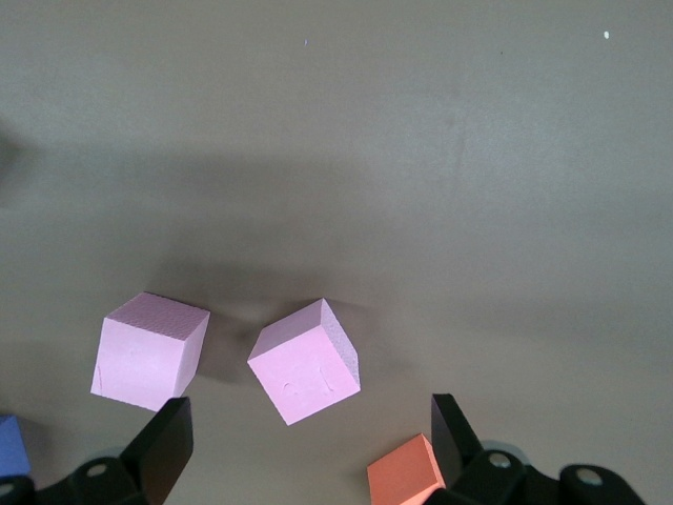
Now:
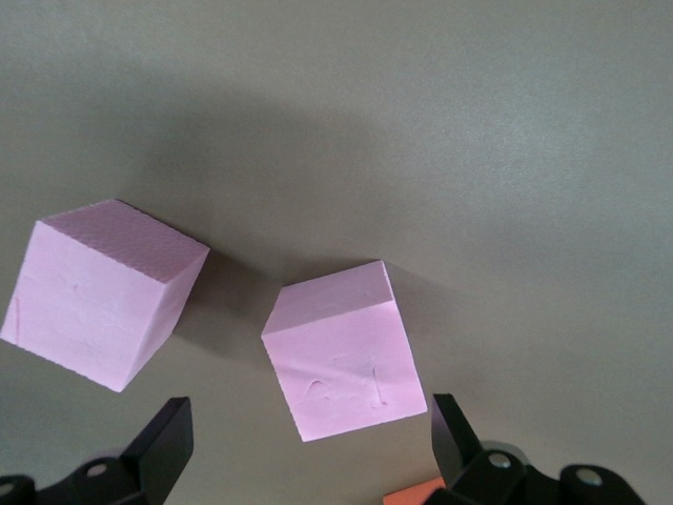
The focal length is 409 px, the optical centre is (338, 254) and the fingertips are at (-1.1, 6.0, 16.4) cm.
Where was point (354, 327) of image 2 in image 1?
[302, 345]
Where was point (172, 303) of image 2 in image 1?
[192, 352]
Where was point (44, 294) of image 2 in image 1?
[114, 360]
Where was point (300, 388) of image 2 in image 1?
[278, 390]
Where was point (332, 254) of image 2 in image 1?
[291, 300]
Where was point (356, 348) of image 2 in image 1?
[306, 358]
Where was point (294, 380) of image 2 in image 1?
[273, 386]
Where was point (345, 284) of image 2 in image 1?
[299, 318]
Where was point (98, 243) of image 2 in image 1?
[140, 324]
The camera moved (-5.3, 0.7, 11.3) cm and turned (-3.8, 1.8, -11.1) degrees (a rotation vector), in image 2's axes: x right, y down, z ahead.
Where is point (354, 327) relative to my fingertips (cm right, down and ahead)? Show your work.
Match in image 1: (302, 345)
Lens distortion: small
With the camera's turn undone = (302, 345) rotated by (3.8, -1.8, 11.1) degrees = (275, 308)
Disparity in x = 275 - 354 = -79 px
Pixels from centre = 275 - 338 = -63 px
Depth = (focal length × move right - pixels from centre × move ahead) / disparity = (409 × (-5.3) - (-63) × 11.3) / (-79) = (-2167.7 - (-711.9)) / (-79) = -1455.8 / (-79) = 18.4 cm
Right of the camera = (x - centre x) × depth / focal length = (354 - 338) × 18.4 / 409 = 0.7 cm
Down from the camera = (y - centre y) × depth / focal length = (327 - 254) × 18.4 / 409 = 3.3 cm
From the fingertips = (right, down, depth) - fingertips = (0.7, 3.3, 18.4) - (-1.1, 6.0, 16.4) = (1.8, -2.7, 2.0) cm
Would the fingertips close on that exact spot? no
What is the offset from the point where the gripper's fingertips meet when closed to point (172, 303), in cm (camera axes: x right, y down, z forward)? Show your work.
Match in image 1: (192, 352)
Lens distortion: small
With the camera's turn undone = (192, 352) rotated by (3.8, -1.8, 11.1) degrees = (166, 294)
Disparity in y = 294 - 303 = -9 px, too small to triangulate
Depth ≈ 20.6 cm
Right of the camera = (x - centre x) × depth / focal length = (172 - 338) × 20.6 / 409 = -8.4 cm
Down from the camera = (y - centre y) × depth / focal length = (303 - 254) × 20.6 / 409 = 2.5 cm
From the fingertips = (right, down, depth) - fingertips = (-8.4, 2.5, 20.6) - (-1.1, 6.0, 16.4) = (-7.3, -3.5, 4.2) cm
Would the fingertips close on that exact spot? no
